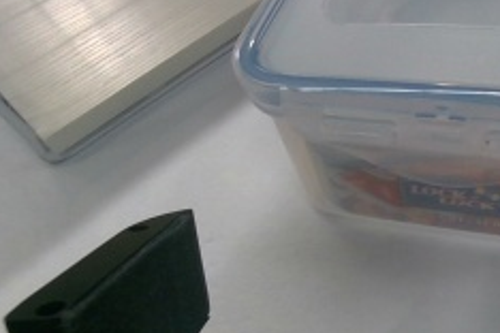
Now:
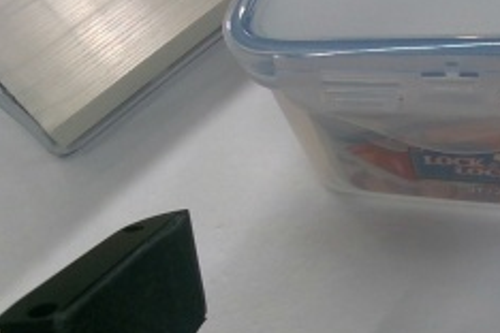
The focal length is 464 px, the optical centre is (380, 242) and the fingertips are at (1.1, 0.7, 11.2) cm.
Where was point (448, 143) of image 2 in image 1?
[434, 176]
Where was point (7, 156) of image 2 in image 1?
out of view
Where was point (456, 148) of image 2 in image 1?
[441, 180]
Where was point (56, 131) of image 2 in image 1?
[51, 138]
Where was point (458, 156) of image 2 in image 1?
[442, 188]
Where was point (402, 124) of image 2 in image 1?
[394, 157]
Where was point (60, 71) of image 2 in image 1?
[57, 79]
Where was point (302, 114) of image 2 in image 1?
[299, 141]
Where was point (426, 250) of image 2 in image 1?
[409, 272]
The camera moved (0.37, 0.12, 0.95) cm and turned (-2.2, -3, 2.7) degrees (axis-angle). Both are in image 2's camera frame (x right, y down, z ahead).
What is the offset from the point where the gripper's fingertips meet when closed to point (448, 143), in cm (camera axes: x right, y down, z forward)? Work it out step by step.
In image 1: (434, 176)
Lens distortion: small
With the camera's turn undone = (434, 176) rotated by (2.2, 3, -2.7) degrees = (456, 154)
Disparity in y = 154 - 143 = 11 px
Pixels from centre = 154 - 242 = -88 px
Depth = (focal length * move down - pixels from centre * move ahead) / disparity = (464 * 0.12 - (-88) * 0.95) / 11 = (55.68 - (-83.6)) / 11 = 139.28 / 11 = 12.7 cm
Right of the camera = (x - centre x) * depth / focal length = (448 - 380) * 12.7 / 464 = 1.9 cm
Down from the camera = (y - centre y) * depth / focal length = (143 - 242) * 12.7 / 464 = -2.7 cm
Offset = (right, down, depth) - fingertips = (1.9, -2.7, 12.7) - (1.1, 0.7, 11.2) = (0.8, -3.4, 1.5) cm
Between the fingers? no
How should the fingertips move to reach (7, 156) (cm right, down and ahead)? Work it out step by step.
In image 1: out of view, so can't triangulate
Depth by eye ≈ 21.8 cm
Right of the camera ≈ -17.7 cm
Down from the camera ≈ -4.1 cm
Offset = (right, down, depth) - fingertips = (-17.7, -4.1, 21.8) - (1.1, 0.7, 11.2) = (-18.8, -4.8, 10.6) cm
Between the fingers? no
